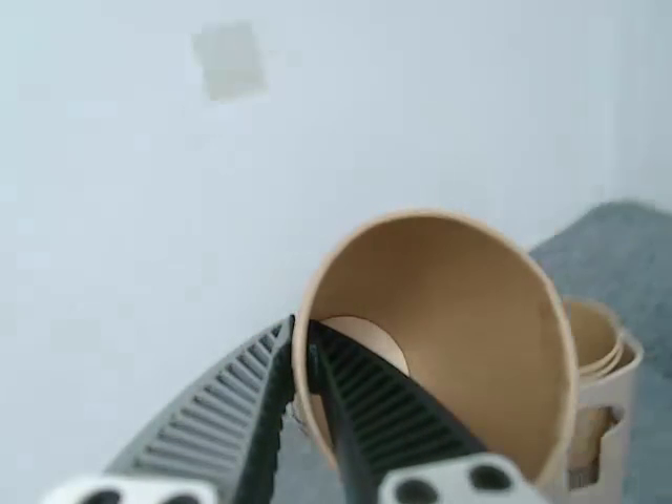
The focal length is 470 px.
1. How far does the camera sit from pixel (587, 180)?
70.0 cm
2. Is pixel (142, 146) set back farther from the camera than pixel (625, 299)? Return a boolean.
False
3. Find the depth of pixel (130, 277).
43.2 cm
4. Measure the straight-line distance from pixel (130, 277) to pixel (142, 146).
11.8 cm
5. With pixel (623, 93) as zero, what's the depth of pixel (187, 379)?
-15.6 cm
